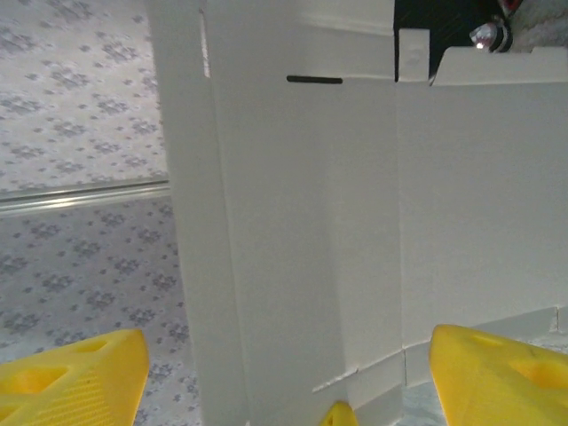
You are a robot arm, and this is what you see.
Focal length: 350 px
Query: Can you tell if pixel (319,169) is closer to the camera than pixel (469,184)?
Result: Yes.
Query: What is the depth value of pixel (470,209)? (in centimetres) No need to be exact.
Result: 27 centimetres.
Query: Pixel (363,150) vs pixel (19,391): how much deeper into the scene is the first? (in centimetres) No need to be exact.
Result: 16 centimetres.
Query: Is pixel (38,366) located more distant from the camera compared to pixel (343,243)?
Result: No.
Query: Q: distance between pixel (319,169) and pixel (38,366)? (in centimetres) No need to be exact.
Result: 17 centimetres.
